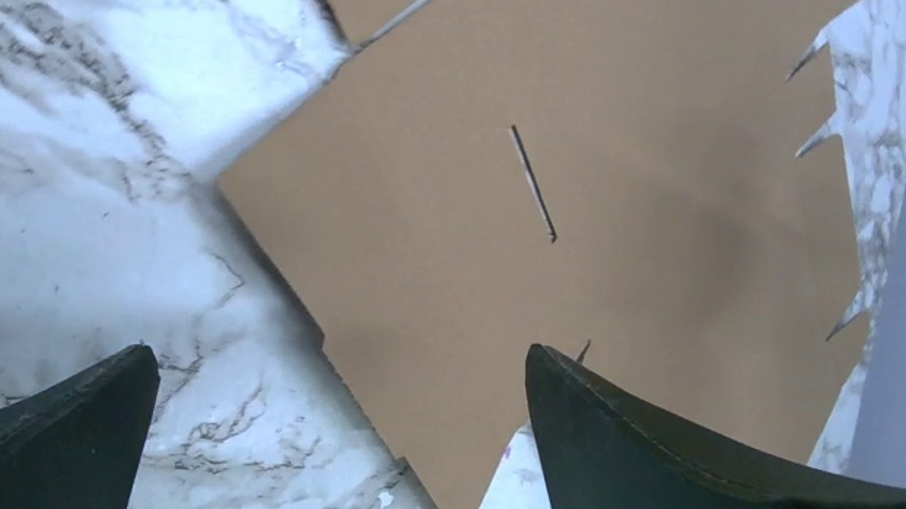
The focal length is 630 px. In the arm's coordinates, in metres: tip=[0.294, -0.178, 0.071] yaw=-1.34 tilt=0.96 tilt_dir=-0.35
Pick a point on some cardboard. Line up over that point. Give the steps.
Cardboard: at (610, 38)
Going straight down, the gripper lands at: (226, 322)
Error right in the picture: about 0.195 m
Error up in the picture: about 0.114 m
Picture right, in the arm's axes = (cos(yaw), sin(yaw)) = (cos(-1.34), sin(-1.34)) = (0.229, -0.973)
Picture up, in the arm's axes = (-sin(yaw), cos(yaw)) = (0.973, 0.229)
Move = error right * picture right + error up * picture up = 0.195 * (0.229, -0.973) + 0.114 * (0.973, 0.229) = (0.156, -0.164) m
Target = tip + move = (0.294, -0.178) + (0.156, -0.164) = (0.450, -0.342) m
Distance to move = sqrt(0.156^2 + (-0.164)^2) = 0.226 m
Lined up before moving (within 0.02 m)? 0.226 >= 0.02, so no
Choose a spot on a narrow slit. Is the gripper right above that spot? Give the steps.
Narrow slit: at (515, 136)
Going straight down, the gripper lands at: (226, 322)
Error right in the picture: about 0.129 m
Error up in the picture: about 0.064 m
Picture right, in the arm's axes = (cos(yaw), sin(yaw)) = (cos(-1.34), sin(-1.34)) = (0.229, -0.973)
Picture up, in the arm's axes = (-sin(yaw), cos(yaw)) = (0.973, 0.229)
Move = error right * picture right + error up * picture up = 0.129 * (0.229, -0.973) + 0.064 * (0.973, 0.229) = (0.092, -0.111) m
Target = tip + move = (0.294, -0.178) + (0.092, -0.111) = (0.386, -0.289) m
Distance to move = sqrt(0.092^2 + (-0.111)^2) = 0.144 m
Lined up (within 0.02 m)? 0.144 >= 0.02, so no
